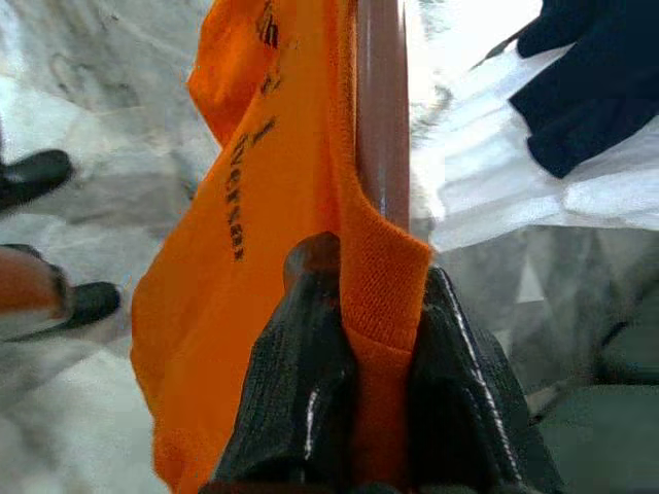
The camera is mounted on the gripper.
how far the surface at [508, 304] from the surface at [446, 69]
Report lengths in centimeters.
I get 61.7 cm.
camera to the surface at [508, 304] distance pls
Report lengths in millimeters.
I'd estimate 1028 mm.
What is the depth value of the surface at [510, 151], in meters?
About 0.825 m.
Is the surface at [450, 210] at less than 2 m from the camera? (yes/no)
yes
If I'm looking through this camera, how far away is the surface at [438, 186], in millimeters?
998 mm or so.
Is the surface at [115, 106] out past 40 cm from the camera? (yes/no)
yes
